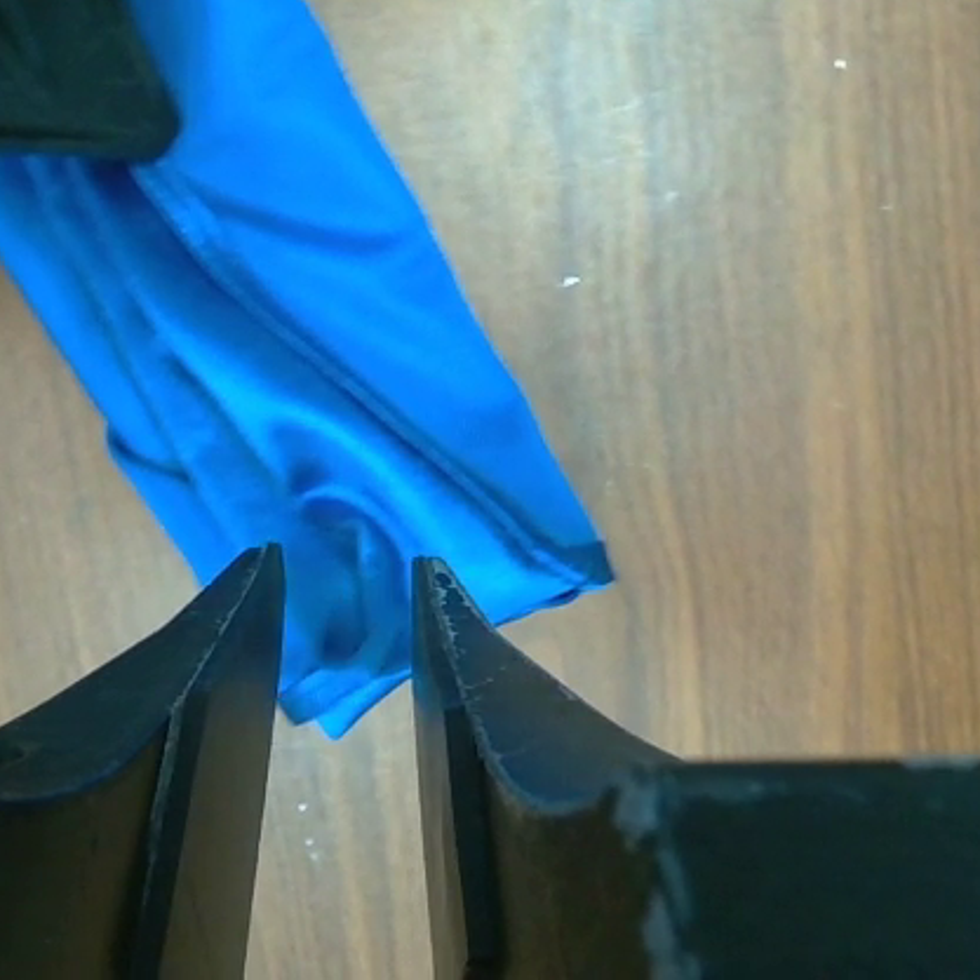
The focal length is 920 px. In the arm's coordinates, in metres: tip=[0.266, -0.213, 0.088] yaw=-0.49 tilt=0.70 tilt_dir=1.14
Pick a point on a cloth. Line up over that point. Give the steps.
Cloth: pixel (247, 292)
Going straight down, the gripper lands at: (367, 496)
Error right in the image ≈ -0.028 m
Error up in the image ≈ 0.045 m
Image right, in the arm's axes = (cos(yaw), sin(yaw)) = (cos(-0.49), sin(-0.49)) = (0.882, -0.471)
Image up, in the arm's axes = (-sin(yaw), cos(yaw)) = (0.471, 0.882)
Move = error right * image right + error up * image up = -0.028 * (0.882, -0.471) + 0.045 * (0.471, 0.882) = (-0.004, 0.053) m
Target = tip + move = (0.266, -0.213) + (-0.004, 0.053) = (0.262, -0.160) m
Length of the move = sqrt((-0.004)^2 + 0.053^2) = 0.053 m
Lined up before moving (within 0.02 m)? 0.053 >= 0.02, so no
